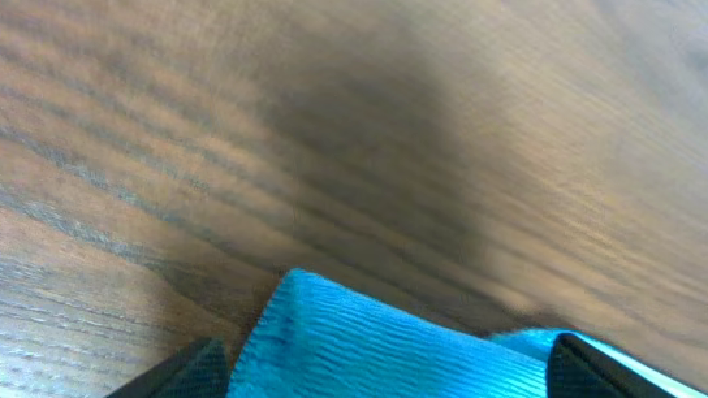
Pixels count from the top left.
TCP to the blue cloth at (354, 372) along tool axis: 25 mm
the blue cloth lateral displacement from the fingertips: 7 mm to the left
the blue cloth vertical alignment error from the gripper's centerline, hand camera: 32 mm down
